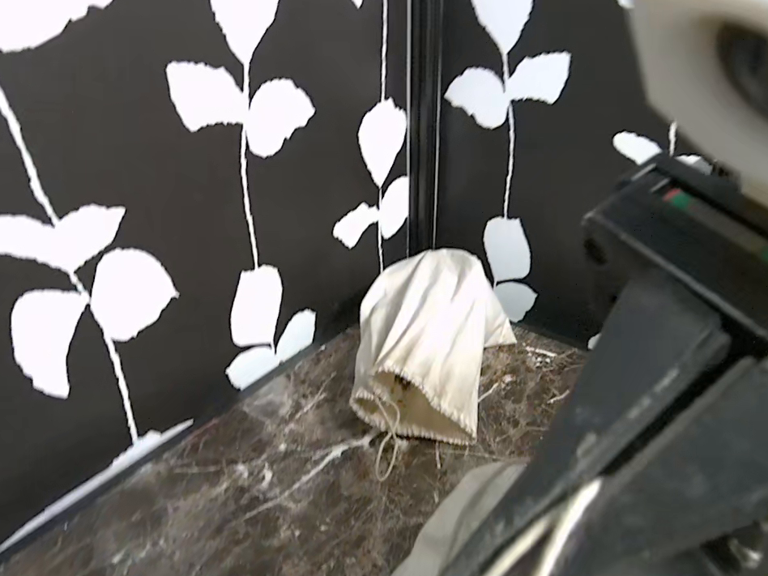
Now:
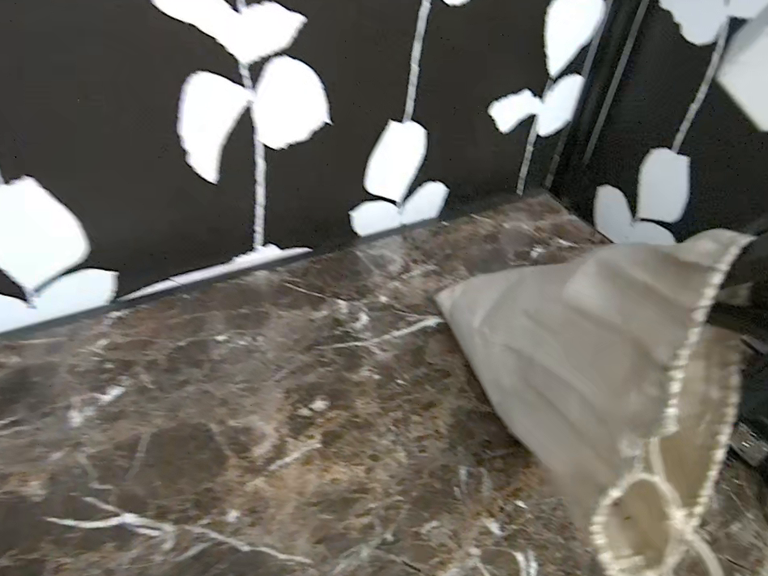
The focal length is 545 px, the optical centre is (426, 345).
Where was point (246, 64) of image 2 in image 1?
[74, 271]
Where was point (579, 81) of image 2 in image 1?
[406, 181]
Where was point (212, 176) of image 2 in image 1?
[63, 390]
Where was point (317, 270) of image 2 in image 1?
[206, 442]
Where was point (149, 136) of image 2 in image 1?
out of view
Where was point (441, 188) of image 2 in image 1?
[309, 314]
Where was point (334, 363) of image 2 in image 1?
[249, 536]
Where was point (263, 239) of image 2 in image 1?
[138, 431]
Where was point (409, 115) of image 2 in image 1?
[257, 261]
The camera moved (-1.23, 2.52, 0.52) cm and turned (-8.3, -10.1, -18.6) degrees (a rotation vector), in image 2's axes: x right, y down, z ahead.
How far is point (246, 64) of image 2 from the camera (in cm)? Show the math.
Match in image 1: (74, 271)
Lens distortion: small, but non-square pixels can throw off triangulation
Depth ≈ 46.4 cm
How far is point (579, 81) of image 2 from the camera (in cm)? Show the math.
Match in image 1: (406, 181)
Lens distortion: small, but non-square pixels can throw off triangulation
Depth ≈ 73.3 cm
